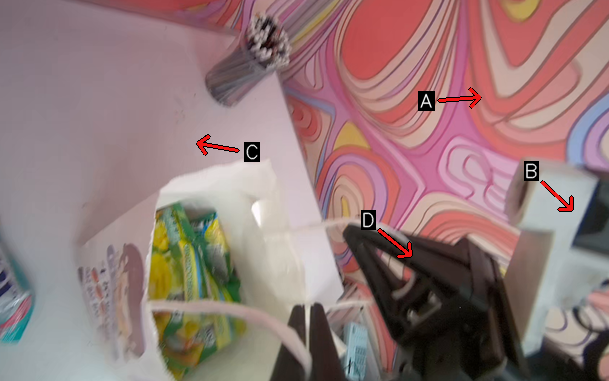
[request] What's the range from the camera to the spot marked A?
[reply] 462 mm
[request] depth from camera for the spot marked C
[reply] 478 mm
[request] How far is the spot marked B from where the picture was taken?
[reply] 109 mm
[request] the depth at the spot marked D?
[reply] 162 mm
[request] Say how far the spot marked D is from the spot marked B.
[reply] 79 mm
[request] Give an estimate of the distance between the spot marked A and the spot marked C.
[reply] 551 mm
